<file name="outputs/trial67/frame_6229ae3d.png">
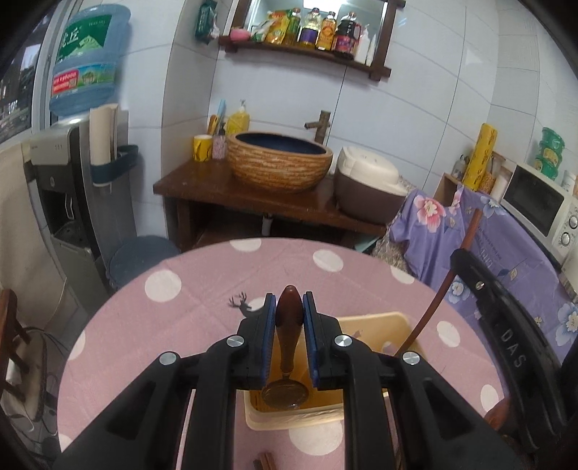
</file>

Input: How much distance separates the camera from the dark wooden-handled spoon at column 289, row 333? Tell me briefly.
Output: It's about 0.115 m away.
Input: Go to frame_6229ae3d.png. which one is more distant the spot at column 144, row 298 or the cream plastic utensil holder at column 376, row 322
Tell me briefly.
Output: Probably the spot at column 144, row 298.
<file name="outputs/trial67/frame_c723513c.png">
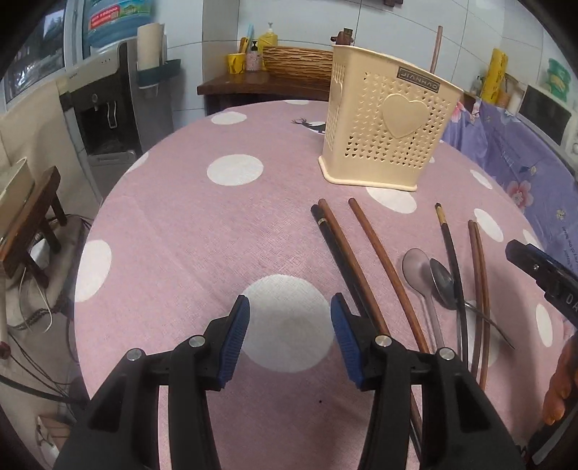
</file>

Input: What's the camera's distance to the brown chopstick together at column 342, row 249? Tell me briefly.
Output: 0.181 m, roughly.
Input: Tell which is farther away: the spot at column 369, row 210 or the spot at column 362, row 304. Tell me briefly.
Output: The spot at column 369, row 210, by depth.
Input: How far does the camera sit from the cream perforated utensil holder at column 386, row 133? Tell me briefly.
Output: 0.193 m.
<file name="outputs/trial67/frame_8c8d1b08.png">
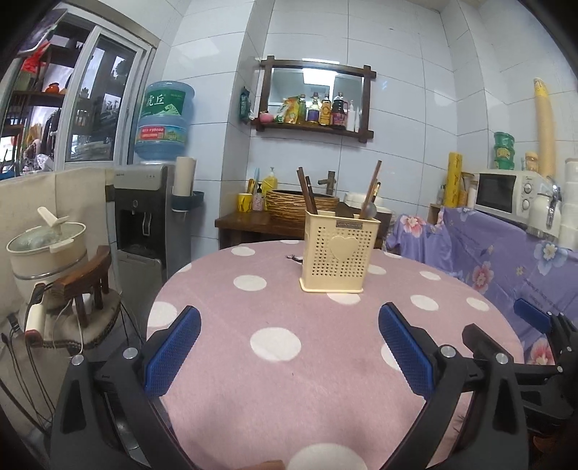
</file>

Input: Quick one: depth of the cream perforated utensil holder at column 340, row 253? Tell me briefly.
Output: It's roughly 0.411 m from the lens.
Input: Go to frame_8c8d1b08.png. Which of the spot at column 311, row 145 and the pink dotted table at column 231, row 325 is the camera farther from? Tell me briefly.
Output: the spot at column 311, row 145
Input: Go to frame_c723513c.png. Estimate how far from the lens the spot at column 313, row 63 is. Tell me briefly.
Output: Roughly 0.551 m.
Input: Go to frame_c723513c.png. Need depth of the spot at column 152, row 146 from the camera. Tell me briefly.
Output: Roughly 0.681 m.
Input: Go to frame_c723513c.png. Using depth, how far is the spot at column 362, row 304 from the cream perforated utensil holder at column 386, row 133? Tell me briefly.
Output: Around 0.170 m, point to point.
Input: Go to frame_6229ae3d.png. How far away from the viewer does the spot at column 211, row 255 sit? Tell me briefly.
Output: Around 0.415 m.
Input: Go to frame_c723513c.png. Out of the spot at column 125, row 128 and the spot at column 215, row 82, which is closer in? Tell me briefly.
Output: the spot at column 125, row 128
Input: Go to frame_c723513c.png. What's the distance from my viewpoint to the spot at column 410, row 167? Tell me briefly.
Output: 0.229 m, roughly.
